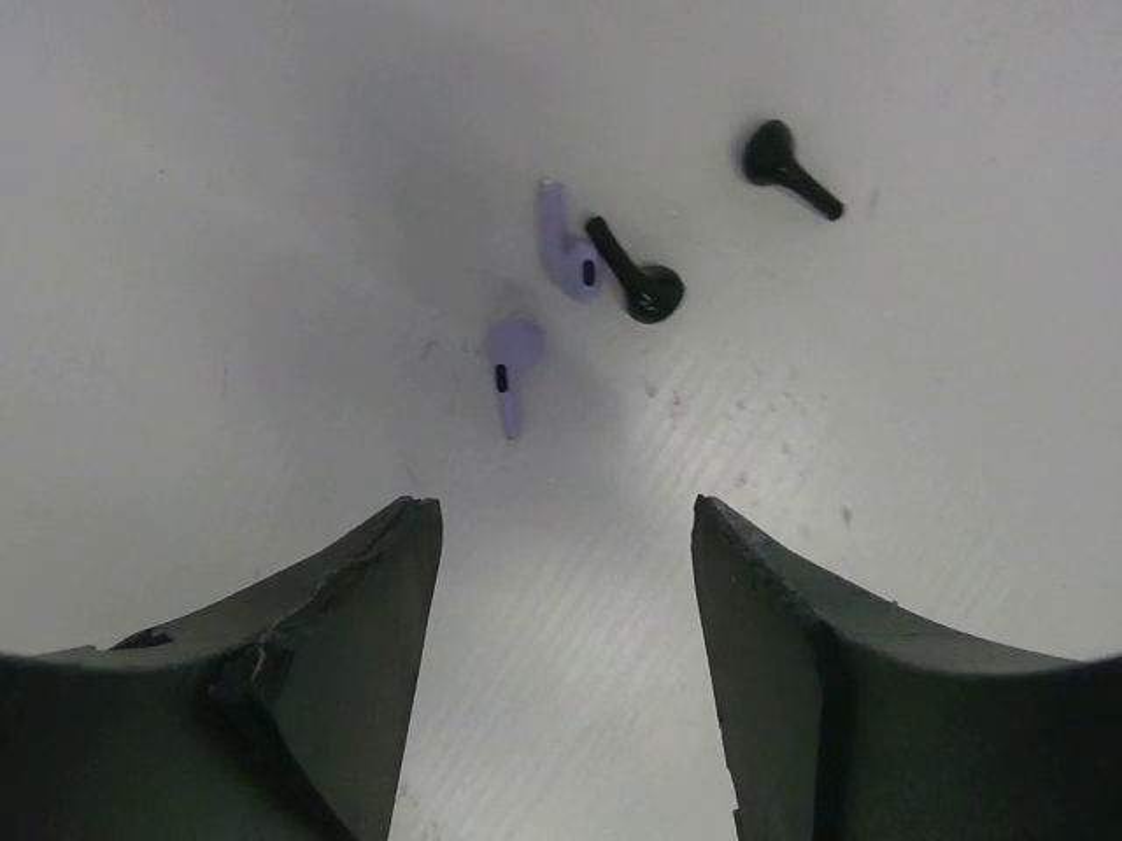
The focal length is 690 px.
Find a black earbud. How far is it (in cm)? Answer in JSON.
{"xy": [653, 288], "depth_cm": 18.0}
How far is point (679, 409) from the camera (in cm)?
19.6
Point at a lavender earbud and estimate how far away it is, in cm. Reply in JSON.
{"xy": [516, 342], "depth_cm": 18.8}
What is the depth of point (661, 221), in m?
0.184
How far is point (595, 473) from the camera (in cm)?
19.8
